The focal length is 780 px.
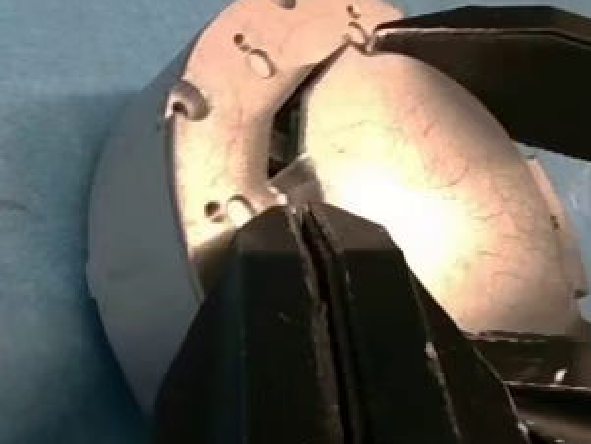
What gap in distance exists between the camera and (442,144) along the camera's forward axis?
0.428ft

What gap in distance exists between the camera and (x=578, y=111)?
0.143 m

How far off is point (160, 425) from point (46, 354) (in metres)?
0.054

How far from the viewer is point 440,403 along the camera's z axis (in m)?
0.066

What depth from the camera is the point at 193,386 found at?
0.070 meters

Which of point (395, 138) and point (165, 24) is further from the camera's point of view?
point (165, 24)

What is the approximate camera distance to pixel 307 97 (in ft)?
0.381

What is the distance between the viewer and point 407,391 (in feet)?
0.218

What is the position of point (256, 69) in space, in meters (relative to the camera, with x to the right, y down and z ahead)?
(-0.006, -0.024, 0.119)

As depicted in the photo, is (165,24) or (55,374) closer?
(55,374)

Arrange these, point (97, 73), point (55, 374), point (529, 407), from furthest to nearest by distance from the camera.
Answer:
point (97, 73) > point (55, 374) > point (529, 407)

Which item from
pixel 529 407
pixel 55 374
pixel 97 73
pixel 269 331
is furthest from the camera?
pixel 97 73

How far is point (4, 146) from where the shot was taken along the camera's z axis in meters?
0.124

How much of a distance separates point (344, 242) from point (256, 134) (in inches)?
1.34

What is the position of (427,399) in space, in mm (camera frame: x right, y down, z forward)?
(11, 15, 66)

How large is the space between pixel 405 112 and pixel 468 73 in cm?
1.7

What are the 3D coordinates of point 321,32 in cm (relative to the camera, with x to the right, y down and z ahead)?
(0.4, -3.3, 13.1)

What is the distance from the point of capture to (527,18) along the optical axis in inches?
5.24

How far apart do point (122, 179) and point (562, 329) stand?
74mm

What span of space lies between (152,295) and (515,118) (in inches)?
3.04

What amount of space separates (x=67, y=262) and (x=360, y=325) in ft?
0.219

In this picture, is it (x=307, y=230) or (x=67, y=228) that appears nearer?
(x=307, y=230)

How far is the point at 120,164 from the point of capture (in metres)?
0.114
